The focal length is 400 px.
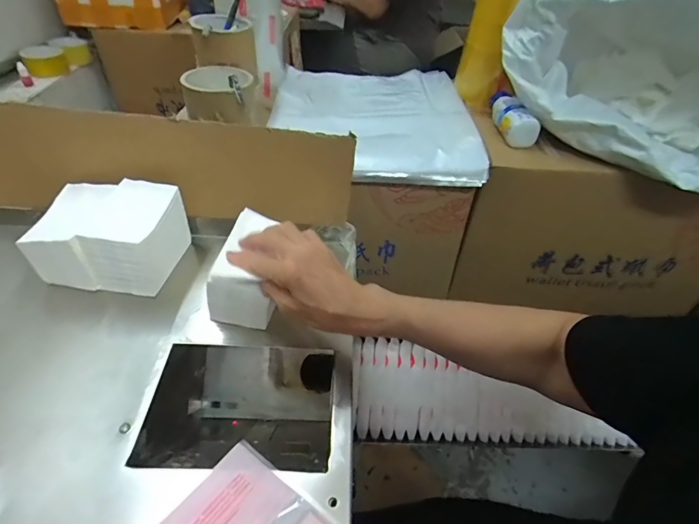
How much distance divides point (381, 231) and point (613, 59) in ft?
1.752

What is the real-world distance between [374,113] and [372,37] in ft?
3.462

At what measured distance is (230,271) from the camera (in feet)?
1.296

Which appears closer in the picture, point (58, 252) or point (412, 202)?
point (58, 252)

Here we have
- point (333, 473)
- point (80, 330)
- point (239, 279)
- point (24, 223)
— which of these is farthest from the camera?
point (24, 223)

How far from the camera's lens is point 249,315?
438 millimetres

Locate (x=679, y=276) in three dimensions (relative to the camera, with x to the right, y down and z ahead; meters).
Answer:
(0.602, 0.027, 0.732)

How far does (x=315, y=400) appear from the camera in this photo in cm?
55.2

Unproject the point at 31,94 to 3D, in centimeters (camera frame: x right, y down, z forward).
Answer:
(-74.2, -38.9, 93.4)

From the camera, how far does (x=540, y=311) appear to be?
0.393 meters

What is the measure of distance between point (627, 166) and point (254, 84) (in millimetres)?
568

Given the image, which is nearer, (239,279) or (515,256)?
(239,279)

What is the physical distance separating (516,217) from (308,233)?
0.427 metres

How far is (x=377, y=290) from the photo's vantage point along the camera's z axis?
1.276ft

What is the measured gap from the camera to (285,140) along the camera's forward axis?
1.527ft

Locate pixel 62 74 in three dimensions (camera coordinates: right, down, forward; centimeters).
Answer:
(-69.6, -45.5, 97.2)

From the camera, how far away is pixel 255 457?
35.3 cm

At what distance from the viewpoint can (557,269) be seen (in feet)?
2.475

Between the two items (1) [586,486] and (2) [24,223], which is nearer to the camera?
(2) [24,223]

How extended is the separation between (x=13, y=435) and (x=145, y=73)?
3.485ft

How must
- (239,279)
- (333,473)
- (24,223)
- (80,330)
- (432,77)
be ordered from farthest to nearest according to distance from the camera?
(432,77), (24,223), (80,330), (239,279), (333,473)

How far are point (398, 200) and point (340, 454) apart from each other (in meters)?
0.399

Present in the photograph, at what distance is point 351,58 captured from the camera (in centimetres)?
156.4
